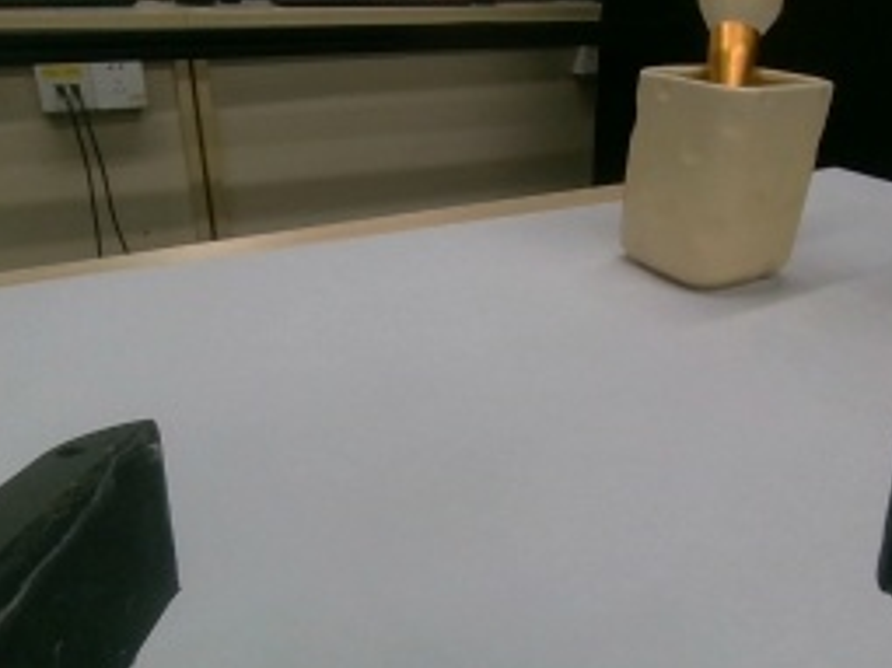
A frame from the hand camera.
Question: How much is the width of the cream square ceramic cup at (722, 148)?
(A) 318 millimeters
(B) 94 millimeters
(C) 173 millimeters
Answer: (B)

